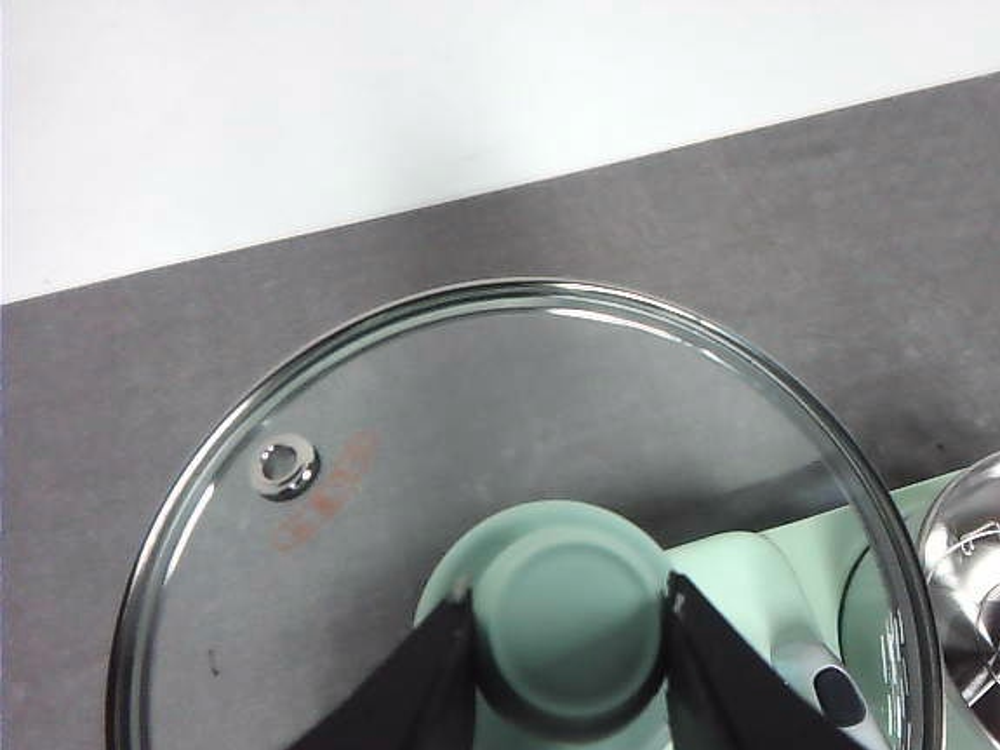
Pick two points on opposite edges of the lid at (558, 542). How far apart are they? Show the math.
True size ≈ 14.9 cm
Edge pixels: (138, 560), (902, 529)
Size in the image = √((902 − 138)² + (560 − 529)²) = 765 px
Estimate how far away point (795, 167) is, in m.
0.610
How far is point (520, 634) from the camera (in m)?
0.108
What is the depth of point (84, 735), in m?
0.425
